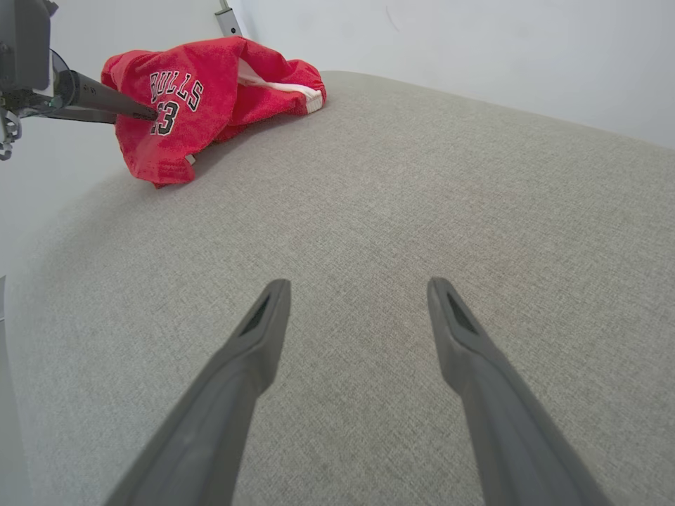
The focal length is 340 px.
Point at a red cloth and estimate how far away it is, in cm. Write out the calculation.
Position in the image: (206, 106)
Edges: (115, 128), (318, 73)
Size in pixels = sqrt((318 - 115)^2 + (128 - 73)^2) = 210 px
Actual size ≈ 19.9 cm
Distance from the camera = focal length * actual size / size in pixels = 340 * 19.9 / 210 = 32.2 cm
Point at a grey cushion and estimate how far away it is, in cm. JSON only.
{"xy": [625, 254], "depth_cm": 17.9}
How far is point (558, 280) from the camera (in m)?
0.17
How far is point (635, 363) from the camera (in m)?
0.14
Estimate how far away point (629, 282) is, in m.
0.17
